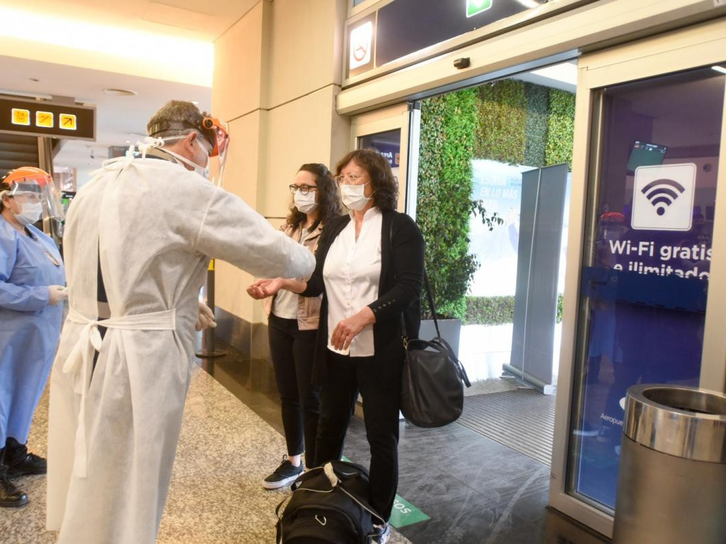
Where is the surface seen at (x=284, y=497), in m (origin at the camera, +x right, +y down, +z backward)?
(-0.38, 1.09, -2.66)

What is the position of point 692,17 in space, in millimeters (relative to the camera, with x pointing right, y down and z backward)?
(1205, -933, -2005)

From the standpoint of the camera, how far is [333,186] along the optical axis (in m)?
2.76

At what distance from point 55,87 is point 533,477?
27.5ft

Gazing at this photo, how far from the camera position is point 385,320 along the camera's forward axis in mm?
2100

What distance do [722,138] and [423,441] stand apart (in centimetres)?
242

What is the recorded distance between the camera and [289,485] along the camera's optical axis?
109 inches

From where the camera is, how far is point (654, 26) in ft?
6.93

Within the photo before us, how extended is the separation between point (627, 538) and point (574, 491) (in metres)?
0.99

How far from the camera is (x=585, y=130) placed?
2486mm

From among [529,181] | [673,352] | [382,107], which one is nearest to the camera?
[673,352]

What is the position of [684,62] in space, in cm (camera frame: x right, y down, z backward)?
(123, -80, -210)

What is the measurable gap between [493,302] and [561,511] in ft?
9.89

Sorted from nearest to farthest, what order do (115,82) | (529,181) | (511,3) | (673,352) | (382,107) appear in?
(673,352) < (511,3) < (382,107) < (529,181) < (115,82)

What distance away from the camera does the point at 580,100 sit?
2515mm

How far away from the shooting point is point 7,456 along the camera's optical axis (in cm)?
275

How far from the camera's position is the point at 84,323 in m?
1.53

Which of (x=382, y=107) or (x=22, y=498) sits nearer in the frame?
(x=22, y=498)

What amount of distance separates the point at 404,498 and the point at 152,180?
2.04 metres

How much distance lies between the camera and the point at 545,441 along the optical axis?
3713mm

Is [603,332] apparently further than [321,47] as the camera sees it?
No

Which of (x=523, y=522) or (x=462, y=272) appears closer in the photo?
(x=523, y=522)

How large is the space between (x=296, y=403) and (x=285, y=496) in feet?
1.46
